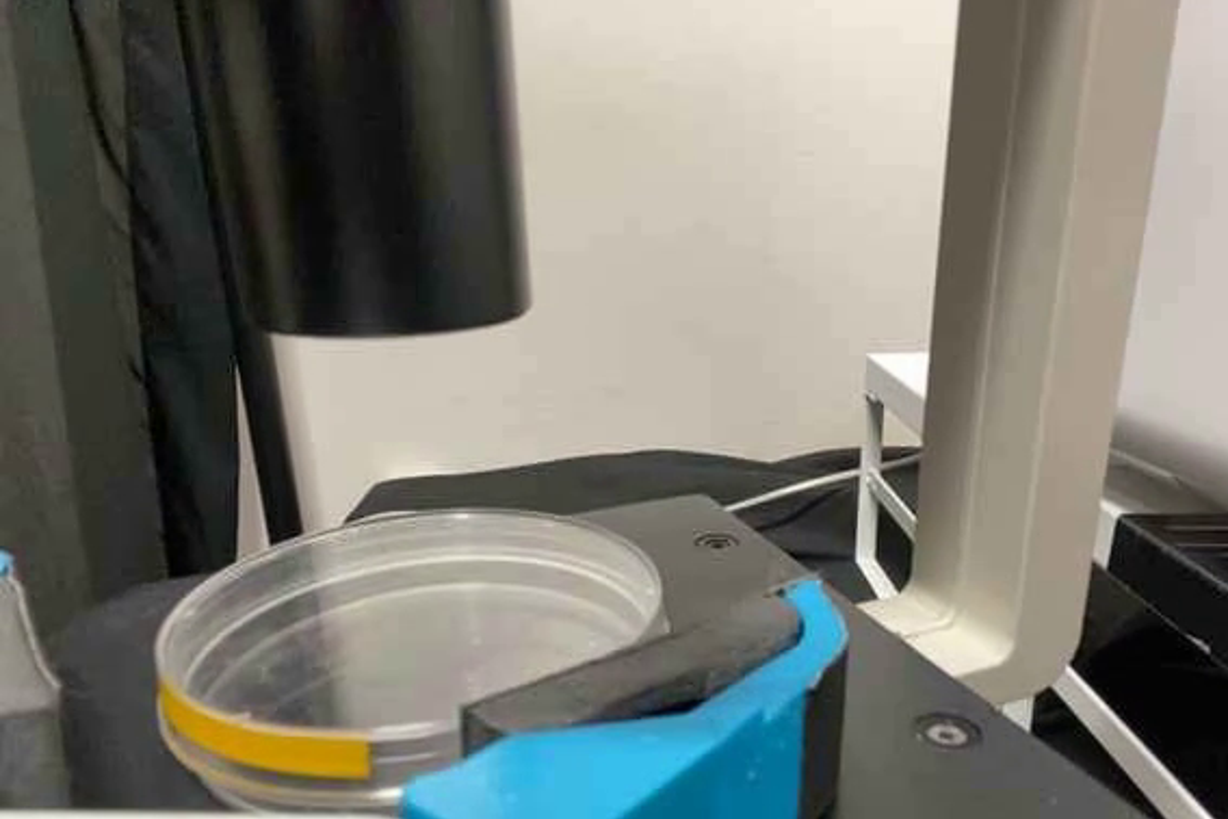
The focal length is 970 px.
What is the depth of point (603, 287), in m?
0.907
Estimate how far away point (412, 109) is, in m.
0.133
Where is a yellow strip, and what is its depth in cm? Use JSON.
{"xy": [315, 755], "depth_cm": 14.6}
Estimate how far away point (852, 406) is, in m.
0.966
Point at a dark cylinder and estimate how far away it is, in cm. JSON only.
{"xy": [354, 109], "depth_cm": 13.1}
